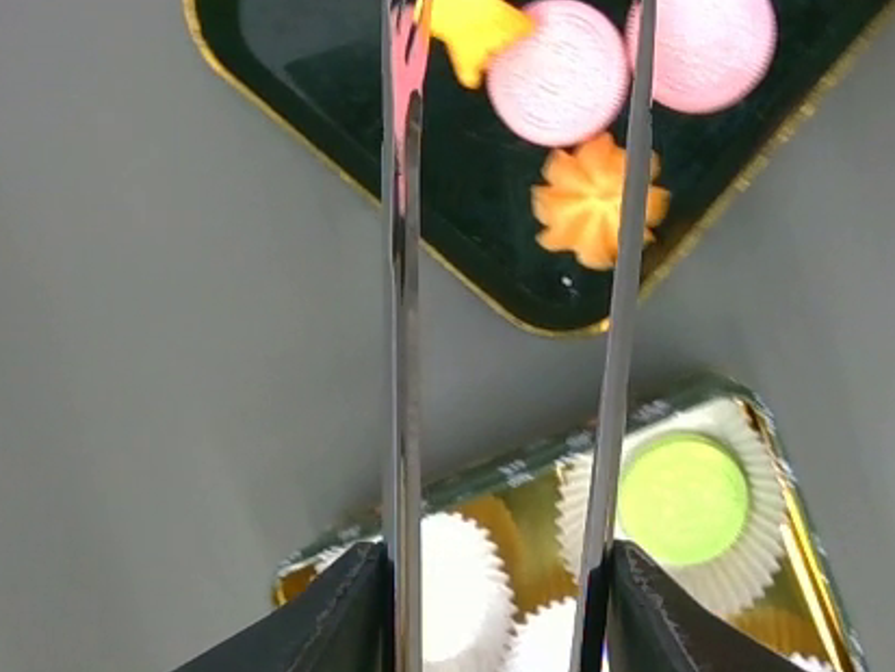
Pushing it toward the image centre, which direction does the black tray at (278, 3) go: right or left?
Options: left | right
right
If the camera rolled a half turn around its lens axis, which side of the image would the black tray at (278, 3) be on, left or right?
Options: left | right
right
